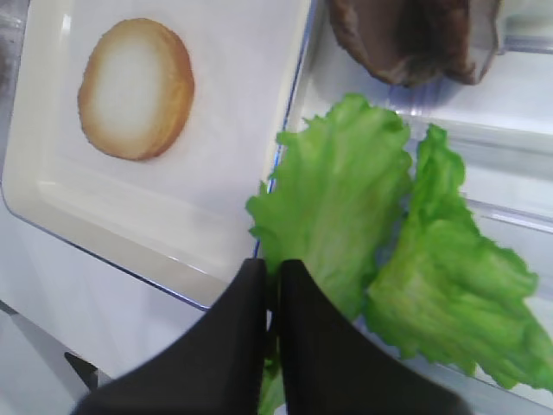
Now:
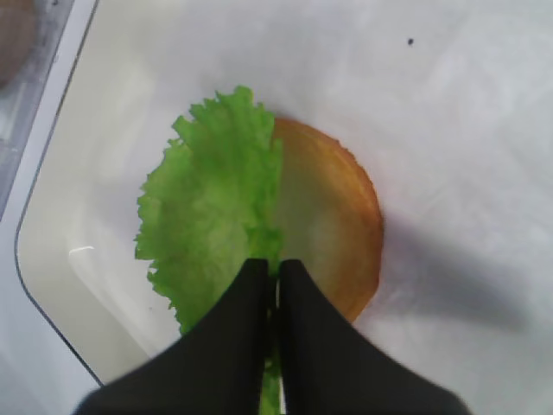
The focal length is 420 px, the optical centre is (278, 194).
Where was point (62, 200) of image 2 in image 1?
[26, 149]
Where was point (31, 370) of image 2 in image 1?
[28, 301]
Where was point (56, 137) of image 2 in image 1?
[14, 101]
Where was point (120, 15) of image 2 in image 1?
[39, 17]
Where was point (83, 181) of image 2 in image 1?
[38, 133]
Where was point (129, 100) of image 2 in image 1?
[55, 69]
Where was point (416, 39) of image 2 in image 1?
out of view
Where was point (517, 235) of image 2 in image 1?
[240, 16]
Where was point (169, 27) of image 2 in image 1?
[68, 15]
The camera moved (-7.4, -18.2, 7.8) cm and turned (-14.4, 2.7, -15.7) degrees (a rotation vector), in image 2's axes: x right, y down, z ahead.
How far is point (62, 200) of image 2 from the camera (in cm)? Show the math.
Match in image 1: (26, 149)
Lens distortion: small
Corrected for the turn = (26, 149) rotated by (14.4, -2.7, 15.7) degrees = (15, -45)
Parallax in y = -45 − 200 = -245 px
Pixels from centre = -45 − 194 = -239 px
Depth = (focal length × move down − pixels from centre × move ahead) / parallax = (420 × (-18.2) − (-239) × 7.8) / (-245) = (-7644 − (-1864.2)) / (-245) = -5779.8 / (-245) = 23.6 cm
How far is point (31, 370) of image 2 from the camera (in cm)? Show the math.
Match in image 1: (28, 301)
Lens distortion: small
Corrected for the turn = (28, 301) rotated by (14.4, -2.7, 15.7) degrees = (-2, 121)
Parallax in y = 121 − 370 = -249 px
Pixels from centre = 121 − 194 = -73 px
Depth = (focal length × move down − pixels from centre × move ahead) / parallax = (420 × (-18.2) − (-73) × 7.8) / (-249) = (-7644 − (-569.4)) / (-249) = -7074.6 / (-249) = 28.4 cm
